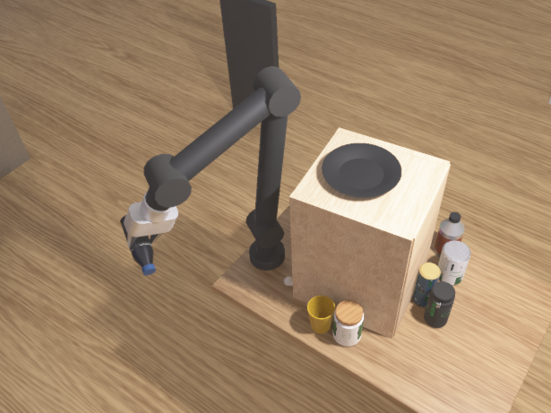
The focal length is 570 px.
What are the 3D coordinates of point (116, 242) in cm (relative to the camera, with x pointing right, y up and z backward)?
(-70.7, -15.9, -256.9)

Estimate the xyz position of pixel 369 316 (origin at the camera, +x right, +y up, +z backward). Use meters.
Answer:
(0.237, -0.276, -1.418)

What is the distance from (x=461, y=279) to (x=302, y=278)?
1.463 ft

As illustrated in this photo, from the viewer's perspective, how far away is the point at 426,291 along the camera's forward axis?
1.437 meters

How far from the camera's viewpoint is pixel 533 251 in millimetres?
2424

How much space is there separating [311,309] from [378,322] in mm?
171

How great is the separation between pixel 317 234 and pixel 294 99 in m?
0.305

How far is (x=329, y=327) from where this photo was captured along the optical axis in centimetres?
145.0

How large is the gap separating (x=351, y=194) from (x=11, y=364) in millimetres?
1621

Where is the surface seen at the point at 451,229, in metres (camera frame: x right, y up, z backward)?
(0.475, -0.063, -1.519)

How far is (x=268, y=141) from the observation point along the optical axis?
51.44 inches

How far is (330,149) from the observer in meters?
1.354

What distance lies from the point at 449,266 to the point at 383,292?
266 mm

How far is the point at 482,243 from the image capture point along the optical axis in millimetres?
2467

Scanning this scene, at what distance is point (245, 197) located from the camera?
2.723 metres

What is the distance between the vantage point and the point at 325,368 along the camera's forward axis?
210.1 centimetres

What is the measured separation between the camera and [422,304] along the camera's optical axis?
148.0 centimetres

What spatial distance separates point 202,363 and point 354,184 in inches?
46.17
